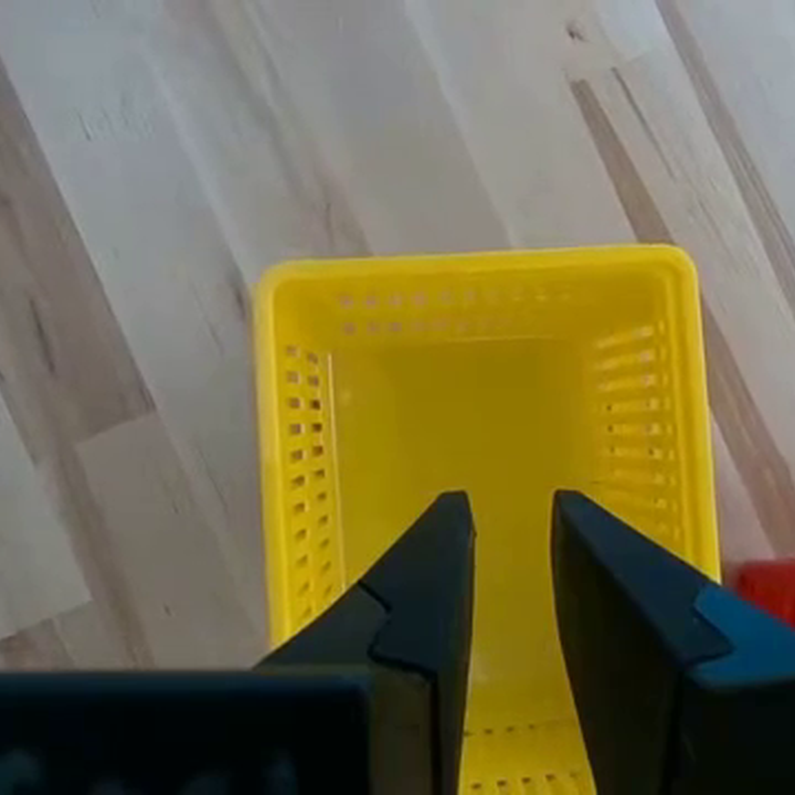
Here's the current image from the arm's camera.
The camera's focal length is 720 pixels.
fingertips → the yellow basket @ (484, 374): 14 cm.
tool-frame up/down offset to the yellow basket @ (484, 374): Down: 2 cm.
